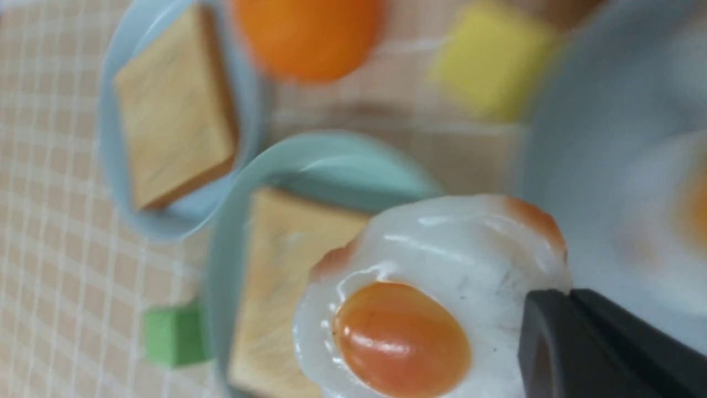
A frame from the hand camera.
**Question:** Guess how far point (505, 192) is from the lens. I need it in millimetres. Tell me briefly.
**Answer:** The depth of point (505, 192) is 217 mm.

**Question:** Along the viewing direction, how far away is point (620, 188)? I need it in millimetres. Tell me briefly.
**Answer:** Seen from the camera, point (620, 188) lies at a depth of 185 mm.

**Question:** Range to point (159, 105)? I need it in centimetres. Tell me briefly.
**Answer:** The distance from the camera to point (159, 105) is 36.0 cm.

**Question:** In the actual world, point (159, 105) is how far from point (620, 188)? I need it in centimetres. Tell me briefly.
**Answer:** The distance from point (159, 105) to point (620, 188) is 30.4 cm.

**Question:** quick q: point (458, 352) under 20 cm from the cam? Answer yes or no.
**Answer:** yes

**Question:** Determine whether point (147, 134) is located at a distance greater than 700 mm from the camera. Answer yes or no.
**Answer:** no

